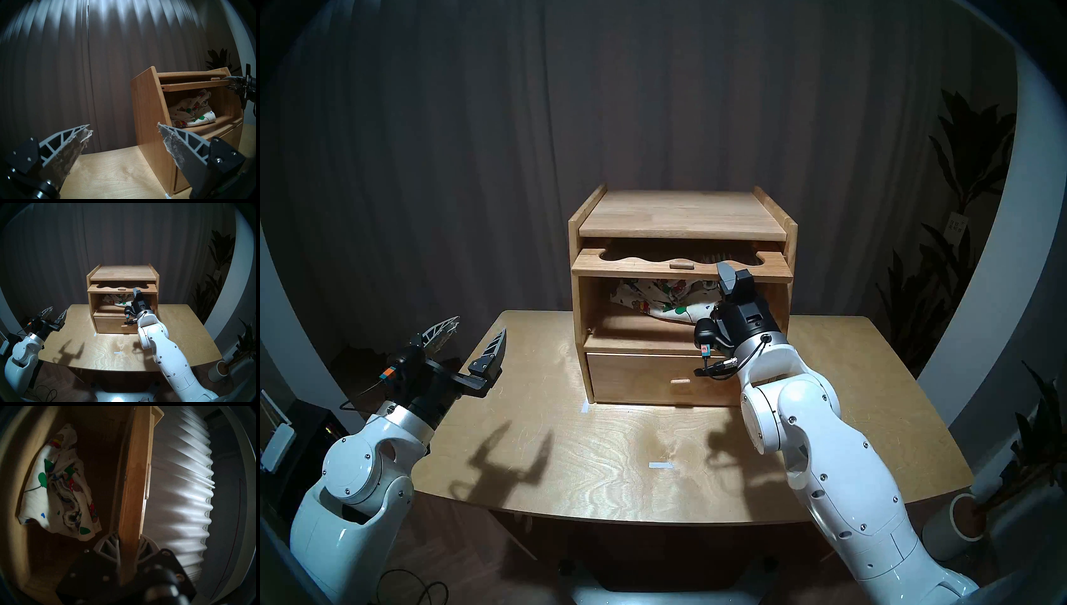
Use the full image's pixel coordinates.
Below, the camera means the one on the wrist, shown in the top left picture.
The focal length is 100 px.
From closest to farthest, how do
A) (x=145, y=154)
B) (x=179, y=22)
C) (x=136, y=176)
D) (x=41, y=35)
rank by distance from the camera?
(x=136, y=176)
(x=145, y=154)
(x=41, y=35)
(x=179, y=22)

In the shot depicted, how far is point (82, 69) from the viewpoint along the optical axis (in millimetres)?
1015

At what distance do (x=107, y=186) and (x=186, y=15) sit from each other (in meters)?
2.204

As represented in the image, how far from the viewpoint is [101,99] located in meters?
1.054

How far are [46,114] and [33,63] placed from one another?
0.600m

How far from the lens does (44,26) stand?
0.896 meters

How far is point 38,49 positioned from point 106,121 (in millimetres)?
1133

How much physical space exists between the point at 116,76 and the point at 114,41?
1.402 ft

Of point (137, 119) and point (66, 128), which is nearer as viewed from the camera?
point (137, 119)

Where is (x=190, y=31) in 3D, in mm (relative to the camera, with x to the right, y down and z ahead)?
(992, -1039, 1276)

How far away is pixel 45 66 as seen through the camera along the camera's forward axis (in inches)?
36.45

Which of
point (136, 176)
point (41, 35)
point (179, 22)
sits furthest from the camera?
point (179, 22)

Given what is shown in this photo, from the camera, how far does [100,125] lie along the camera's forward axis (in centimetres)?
105.4

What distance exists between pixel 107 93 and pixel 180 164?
3.398ft

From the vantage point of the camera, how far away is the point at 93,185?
305 millimetres

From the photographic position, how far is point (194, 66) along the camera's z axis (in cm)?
125.2

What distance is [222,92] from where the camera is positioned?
0.391 meters

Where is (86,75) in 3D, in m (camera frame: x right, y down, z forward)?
(-0.431, -0.252, 1.018)

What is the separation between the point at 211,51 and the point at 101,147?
182.7cm

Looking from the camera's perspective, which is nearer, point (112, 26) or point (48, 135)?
point (48, 135)

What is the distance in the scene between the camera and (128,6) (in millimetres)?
1124

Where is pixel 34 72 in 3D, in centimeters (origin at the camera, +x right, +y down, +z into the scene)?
(-102.5, -28.8, 90.1)

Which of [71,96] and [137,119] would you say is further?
[71,96]
